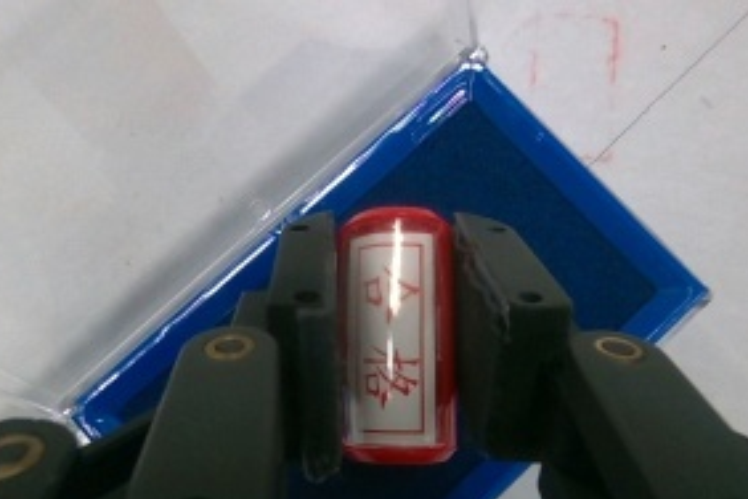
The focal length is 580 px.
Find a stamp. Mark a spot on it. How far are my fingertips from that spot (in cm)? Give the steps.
Where the fingertips would meet: at (378, 293), depth ≈ 10.8 cm
Stamp: at (396, 333), depth ≈ 10.3 cm
Ahead = object depth − fingertip depth = 10.3 − 10.8 = -0.5 cm
Right of the fingertips ≈ 0.3 cm
Down from the fingertips ≈ 0.7 cm
Total distance = √(ahead² + right² + down²) = √((-0.5)² + 0.3² + 0.7²) = 0.9 cm
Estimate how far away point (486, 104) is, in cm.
14.4
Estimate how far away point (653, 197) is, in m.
0.157
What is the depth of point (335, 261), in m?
0.101
